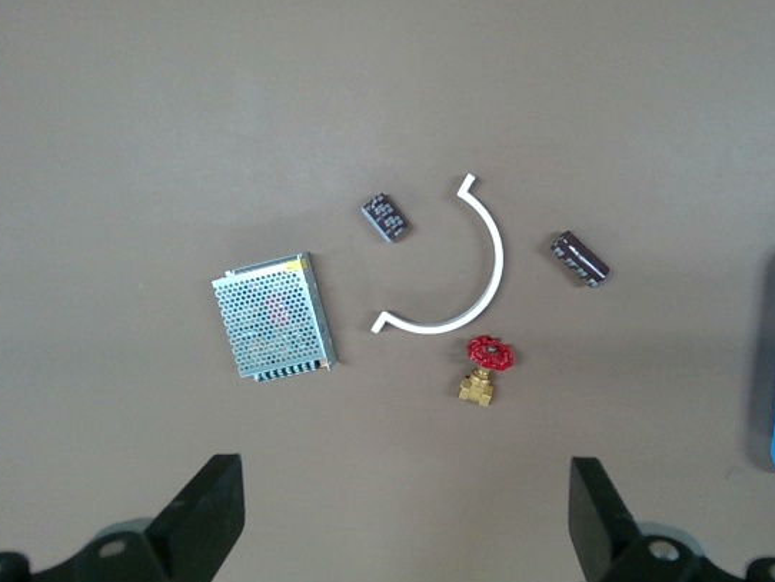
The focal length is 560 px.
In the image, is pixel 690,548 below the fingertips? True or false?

True

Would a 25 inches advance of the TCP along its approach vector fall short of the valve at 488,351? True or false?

False

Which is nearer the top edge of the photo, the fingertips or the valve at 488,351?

The valve at 488,351

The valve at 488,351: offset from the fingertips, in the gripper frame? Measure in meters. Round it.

Right 0.06 meters, down 0.05 meters, forward 0.43 meters

